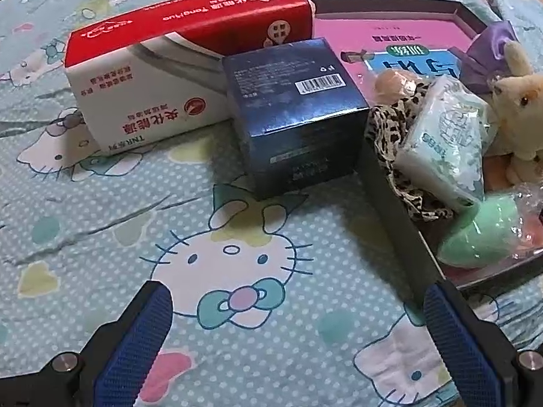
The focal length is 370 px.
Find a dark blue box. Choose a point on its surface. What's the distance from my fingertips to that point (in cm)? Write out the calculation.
Where the fingertips would meet: at (300, 281), depth ≈ 13.1 cm
Dark blue box: at (297, 116), depth ≈ 20.3 cm
Ahead = object depth − fingertip depth = 20.3 − 13.1 = 7.2 cm
Right of the fingertips ≈ -0.2 cm
Down from the fingertips ≈ -7.3 cm
Total distance = √(ahead² + right² + down²) = √(7.2² + (-0.2)² + (-7.3)²) = 10.3 cm
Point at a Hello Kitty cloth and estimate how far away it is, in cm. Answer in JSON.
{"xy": [21, 223], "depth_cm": 20.5}
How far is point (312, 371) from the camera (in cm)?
18.0
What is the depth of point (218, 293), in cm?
20.1
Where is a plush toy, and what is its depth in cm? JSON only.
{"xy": [530, 107], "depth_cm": 18.8}
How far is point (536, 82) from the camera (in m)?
0.185
